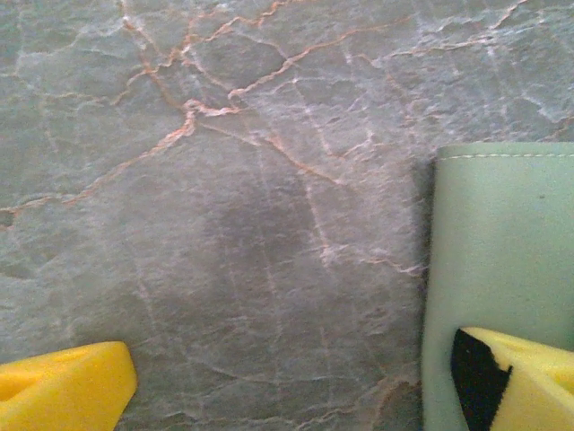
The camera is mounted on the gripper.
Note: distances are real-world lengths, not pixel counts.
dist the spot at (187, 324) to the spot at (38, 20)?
0.090m.
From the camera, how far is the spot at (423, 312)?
0.100m.
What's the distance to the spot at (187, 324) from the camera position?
0.095m.
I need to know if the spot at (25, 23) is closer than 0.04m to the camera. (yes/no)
No.
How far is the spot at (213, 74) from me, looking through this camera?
0.096m.
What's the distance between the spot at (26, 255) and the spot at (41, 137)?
0.031m.
